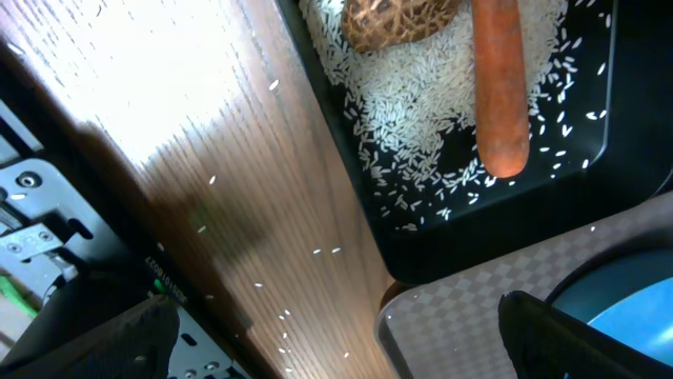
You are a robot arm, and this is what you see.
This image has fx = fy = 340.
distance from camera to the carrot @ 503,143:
19.3 cm
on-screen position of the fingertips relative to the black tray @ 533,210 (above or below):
below
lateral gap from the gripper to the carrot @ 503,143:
right by 9.4 cm
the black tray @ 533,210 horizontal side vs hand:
right
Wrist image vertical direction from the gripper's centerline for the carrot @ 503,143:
up
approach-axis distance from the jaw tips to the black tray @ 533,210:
14.0 cm
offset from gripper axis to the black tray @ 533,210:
right by 13.9 cm; down by 4.7 cm
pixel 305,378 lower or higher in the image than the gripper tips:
lower
